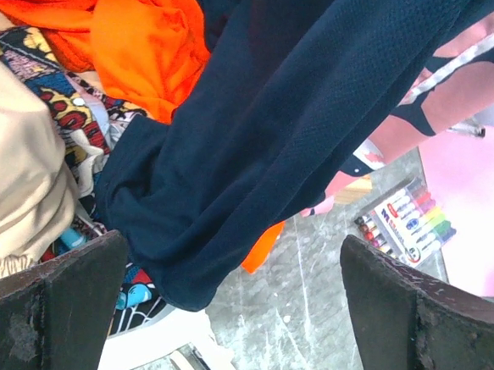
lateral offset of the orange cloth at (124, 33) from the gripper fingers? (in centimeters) 12 centimetres to the left
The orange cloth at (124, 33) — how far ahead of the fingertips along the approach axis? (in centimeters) ~27 centimetres
